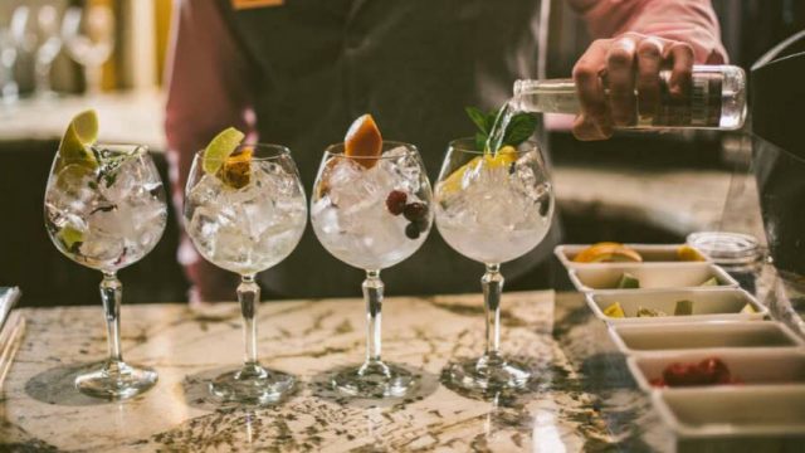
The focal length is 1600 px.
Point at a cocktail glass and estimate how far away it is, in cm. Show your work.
Pixel: (247, 248)
Endpoints: (247, 145), (249, 402)
Span in pixels = sqrt((249 - 247)^2 + (402 - 145)^2) = 257 px
Actual span ≈ 20.4 cm
Depth = focal length * actual span / span in pixels = 1600 * 20.4 / 257 = 127.0 cm
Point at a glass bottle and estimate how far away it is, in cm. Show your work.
Pixel: (672, 113)
Endpoints: (511, 101), (745, 101)
Span in pixels = 745 - 511 = 234 px
Actual span ≈ 18.7 cm
Depth = focal length * actual span / span in pixels = 1600 * 18.7 / 234 = 127.9 cm
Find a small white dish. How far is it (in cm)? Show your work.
Pixel: (668, 302)
Endpoints: (588, 303), (767, 310)
Span in pixels = sqrt((767 - 588)^2 + (310 - 303)^2) = 179 px
Actual span ≈ 14.6 cm
Depth = focal length * actual span / span in pixels = 1600 * 14.6 / 179 = 130.5 cm
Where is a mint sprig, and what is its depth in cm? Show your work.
Pixel: (511, 132)
Endpoints: (469, 118), (535, 130)
Span in pixels = sqrt((535 - 469)^2 + (130 - 118)^2) = 67 px
Actual span ≈ 5.3 cm
Depth = focal length * actual span / span in pixels = 1600 * 5.3 / 67 = 126.6 cm
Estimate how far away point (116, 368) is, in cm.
132.7
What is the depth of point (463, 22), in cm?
175.3
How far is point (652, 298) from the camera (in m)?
1.303
